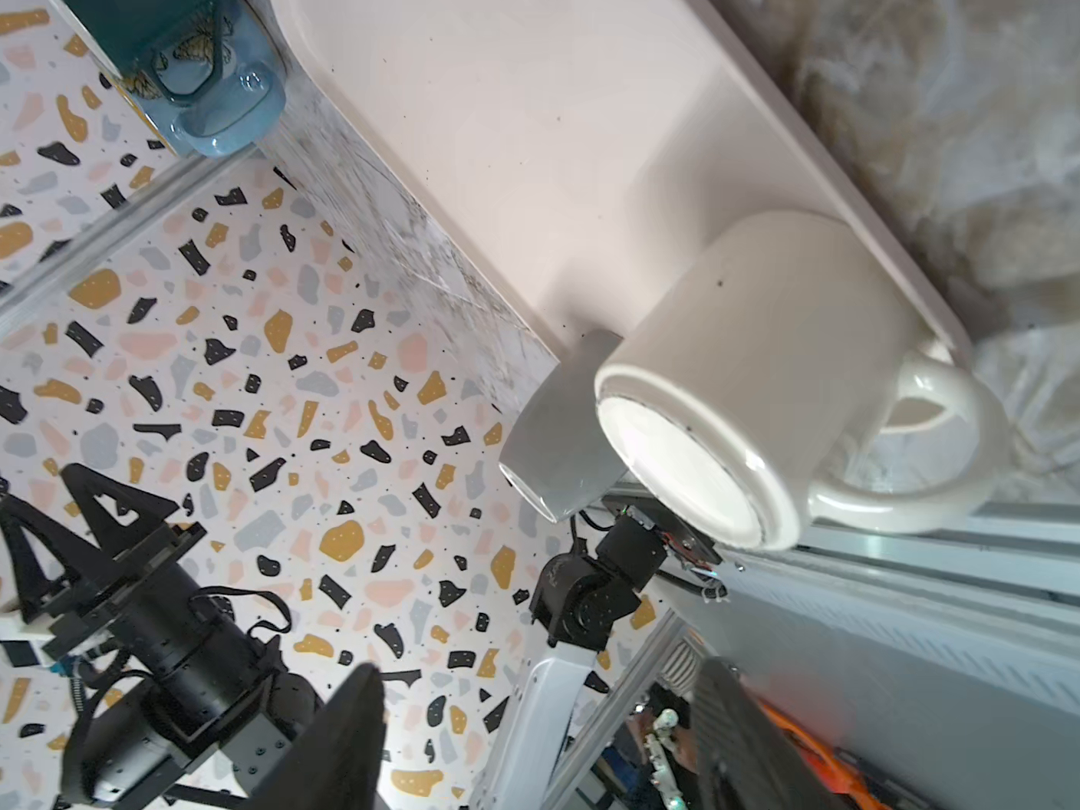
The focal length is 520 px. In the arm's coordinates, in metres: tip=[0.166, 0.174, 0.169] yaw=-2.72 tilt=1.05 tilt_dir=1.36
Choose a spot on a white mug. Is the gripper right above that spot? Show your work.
White mug: pixel (766, 367)
Going straight down, the gripper lands at: (970, 179)
Offset right in the image ≈ -0.005 m
Offset up in the image ≈ -0.030 m
Image right, in the arm's axes = (cos(yaw), sin(yaw)) = (cos(-2.72), sin(-2.72)) = (-0.912, -0.409)
Image up, in the arm's axes = (-sin(yaw), cos(yaw)) = (0.409, -0.912)
Move = offset right × image right + offset up × image up = -0.005 × (-0.912, -0.409) + (-0.030) × (0.409, -0.912) = (-0.008, 0.029) m
New position = tip + move = (0.166, 0.174) + (-0.008, 0.029) = (0.158, 0.203) m
Length of the move = √((-0.008)² + 0.029²) = 0.030 m
Lined up (within 0.02 m)? 0.030 ≥ 0.02, so no
